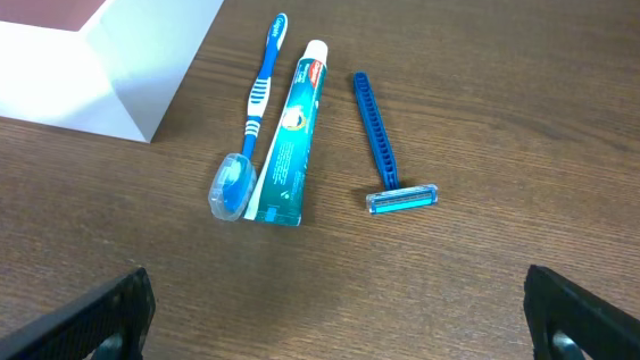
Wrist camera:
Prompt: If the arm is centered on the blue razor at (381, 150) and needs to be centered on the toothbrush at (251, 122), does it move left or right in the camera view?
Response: left

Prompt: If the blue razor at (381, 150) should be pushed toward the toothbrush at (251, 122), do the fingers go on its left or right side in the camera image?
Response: right

